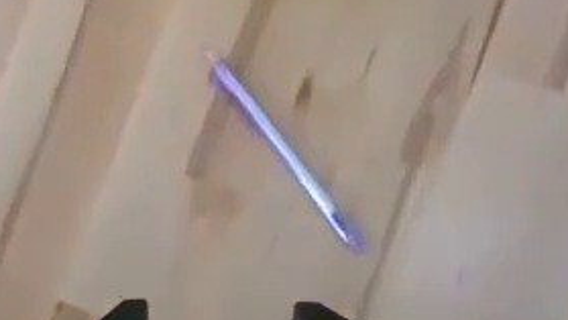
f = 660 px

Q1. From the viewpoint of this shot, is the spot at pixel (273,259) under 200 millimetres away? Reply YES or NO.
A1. NO

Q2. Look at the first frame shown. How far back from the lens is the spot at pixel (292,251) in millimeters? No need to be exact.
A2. 373 millimetres.

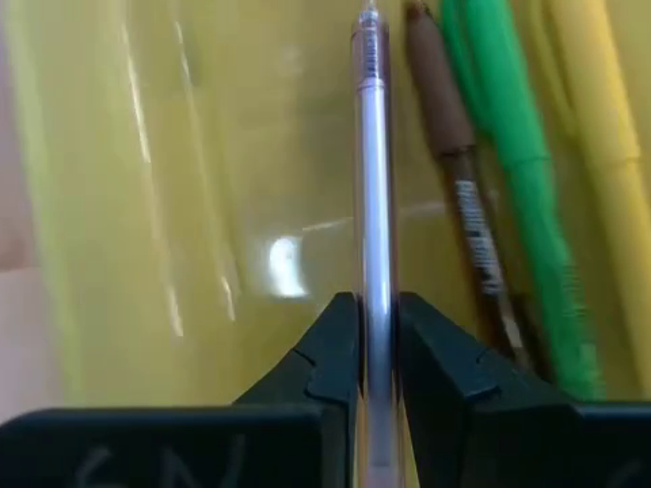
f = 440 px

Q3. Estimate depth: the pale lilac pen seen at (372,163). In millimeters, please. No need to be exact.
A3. 106 millimetres, roughly.

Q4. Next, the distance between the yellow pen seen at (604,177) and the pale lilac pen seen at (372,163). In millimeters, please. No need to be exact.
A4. 58 millimetres or so.

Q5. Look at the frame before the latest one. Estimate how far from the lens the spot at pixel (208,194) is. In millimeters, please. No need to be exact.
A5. Maybe 379 millimetres.

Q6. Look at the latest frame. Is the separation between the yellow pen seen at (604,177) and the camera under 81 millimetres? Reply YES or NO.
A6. NO

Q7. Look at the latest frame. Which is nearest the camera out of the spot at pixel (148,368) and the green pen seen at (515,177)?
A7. The green pen seen at (515,177), it seems.

